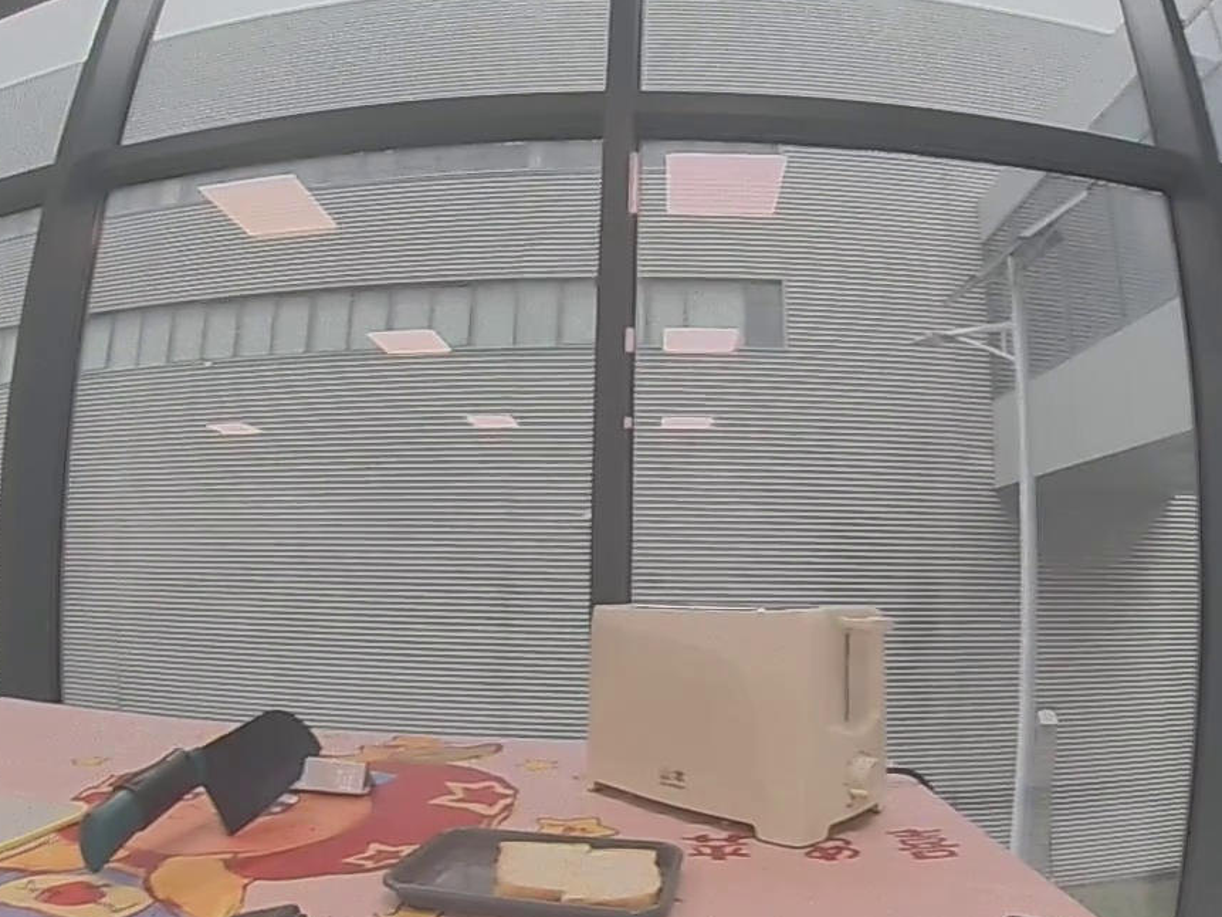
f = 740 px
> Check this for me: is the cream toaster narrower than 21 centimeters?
Yes
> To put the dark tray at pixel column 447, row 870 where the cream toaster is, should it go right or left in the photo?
right
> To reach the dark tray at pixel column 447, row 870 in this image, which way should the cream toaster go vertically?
down
